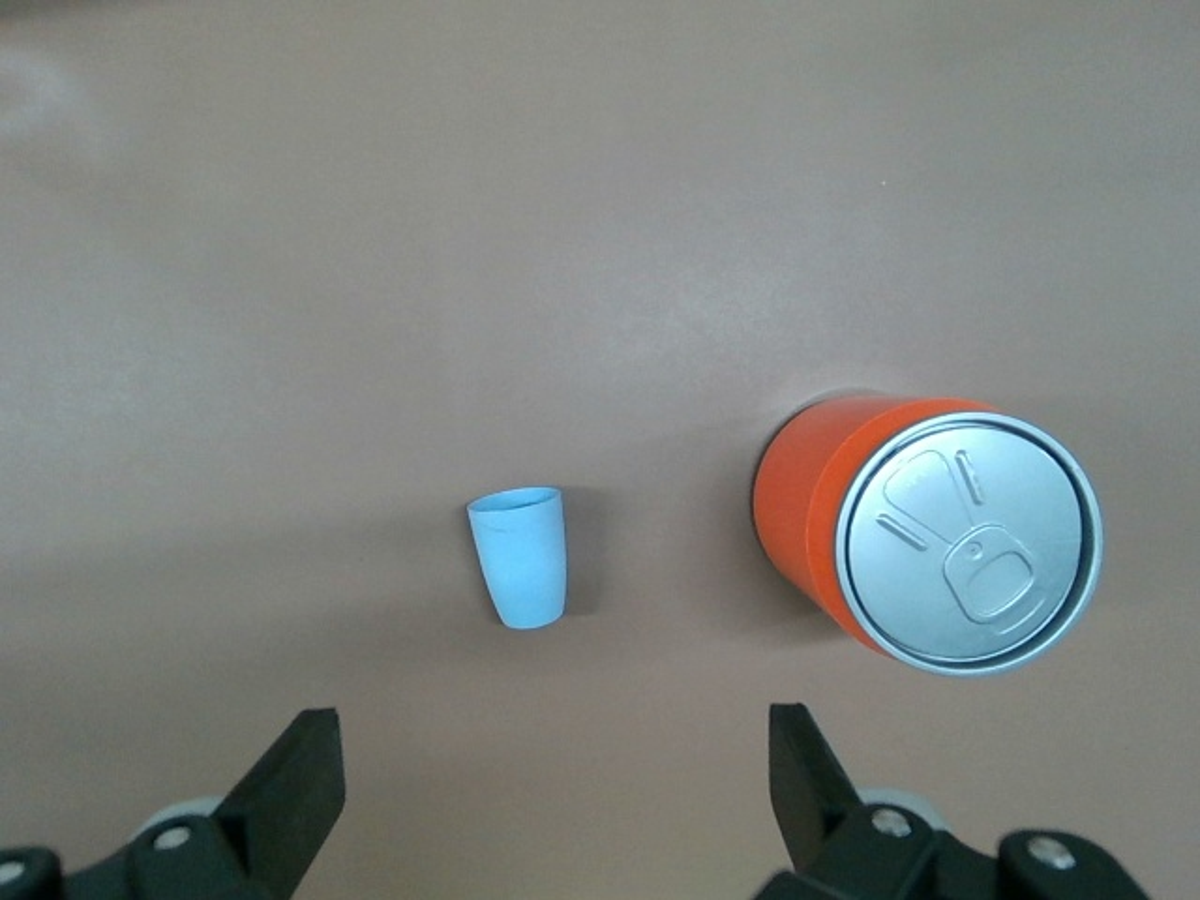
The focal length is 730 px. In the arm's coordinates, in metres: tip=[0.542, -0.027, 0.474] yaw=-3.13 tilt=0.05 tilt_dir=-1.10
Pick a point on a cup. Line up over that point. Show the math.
Cup: at (518, 533)
Where the gripper would land: (600, 482)
Offset right in the image ≈ -0.064 m
Offset up in the image ≈ -0.033 m
Image right, in the arm's axes = (cos(yaw), sin(yaw)) = (cos(-3.13), sin(-3.13)) = (-1.000, -0.012)
Image up, in the arm's axes = (-sin(yaw), cos(yaw)) = (0.012, -1.000)
Move = offset right × image right + offset up × image up = -0.064 × (-1.000, -0.012) + (-0.033) × (0.012, -1.000) = (0.064, 0.034) m
New position = tip + move = (0.542, -0.027) + (0.064, 0.034) = (0.606, 0.007) m
Distance to move = √(0.064² + 0.034²) = 0.072 m
Lined up to begin with (within 0.02 m)? 0.072 ≥ 0.02, so no
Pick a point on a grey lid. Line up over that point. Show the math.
Grey lid: at (968, 525)
Where the gripper would land: (600, 482)
Offset right in the image ≈ 0.231 m
Offset up in the image ≈ -0.007 m
Image right, in the arm's axes = (cos(yaw), sin(yaw)) = (cos(-3.13), sin(-3.13)) = (-1.000, -0.012)
Image up, in the arm's axes = (-sin(yaw), cos(yaw)) = (0.012, -1.000)
Move = offset right × image right + offset up × image up = 0.231 × (-1.000, -0.012) + (-0.007) × (0.012, -1.000) = (-0.231, 0.004) m
New position = tip + move = (0.542, -0.027) + (-0.231, 0.004) = (0.311, -0.023) m
Distance to move = √((-0.231)² + 0.004²) = 0.231 m
Lined up to begin with (within 0.02 m)? 0.231 ≥ 0.02, so no
